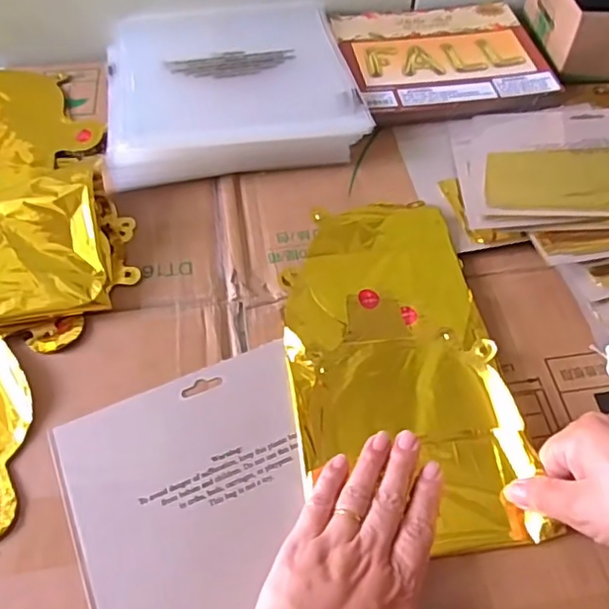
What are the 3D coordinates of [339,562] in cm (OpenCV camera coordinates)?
(1.8, 13.5, 31.7)

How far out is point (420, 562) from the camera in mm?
328

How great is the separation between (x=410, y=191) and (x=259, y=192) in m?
0.130

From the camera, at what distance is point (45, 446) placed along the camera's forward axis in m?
0.381

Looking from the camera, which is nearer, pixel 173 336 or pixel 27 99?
pixel 173 336

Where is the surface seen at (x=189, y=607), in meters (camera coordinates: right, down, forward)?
(-0.064, 0.169, 0.334)

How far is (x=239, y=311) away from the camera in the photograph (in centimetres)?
44.2

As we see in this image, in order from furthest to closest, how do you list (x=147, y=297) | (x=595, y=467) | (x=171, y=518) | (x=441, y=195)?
(x=441, y=195) > (x=147, y=297) > (x=171, y=518) > (x=595, y=467)

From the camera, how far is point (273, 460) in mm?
379

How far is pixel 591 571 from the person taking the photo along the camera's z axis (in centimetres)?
34.4

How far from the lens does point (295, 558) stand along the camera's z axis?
1.054 feet

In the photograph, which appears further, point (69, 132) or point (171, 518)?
point (69, 132)

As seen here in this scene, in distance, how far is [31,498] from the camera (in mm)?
363

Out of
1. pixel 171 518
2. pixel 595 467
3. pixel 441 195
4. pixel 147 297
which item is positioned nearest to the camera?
pixel 595 467

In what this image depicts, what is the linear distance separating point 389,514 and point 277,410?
9.8 cm

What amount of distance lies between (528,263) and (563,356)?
0.265 feet

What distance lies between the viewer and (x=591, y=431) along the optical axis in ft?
1.049

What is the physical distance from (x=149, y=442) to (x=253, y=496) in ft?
0.247

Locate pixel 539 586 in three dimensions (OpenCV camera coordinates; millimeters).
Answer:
(132, 159, 341)

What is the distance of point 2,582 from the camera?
337mm

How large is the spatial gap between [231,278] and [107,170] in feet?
0.510

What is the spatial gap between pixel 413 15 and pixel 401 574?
1.874 ft

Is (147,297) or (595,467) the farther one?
(147,297)
